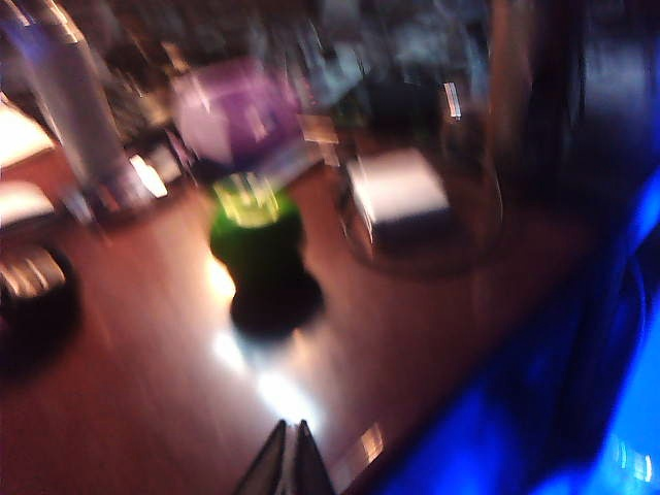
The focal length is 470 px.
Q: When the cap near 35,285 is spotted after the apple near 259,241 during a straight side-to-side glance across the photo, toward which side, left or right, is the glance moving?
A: left
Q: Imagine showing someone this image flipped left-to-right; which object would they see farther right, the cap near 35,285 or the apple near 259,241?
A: the cap
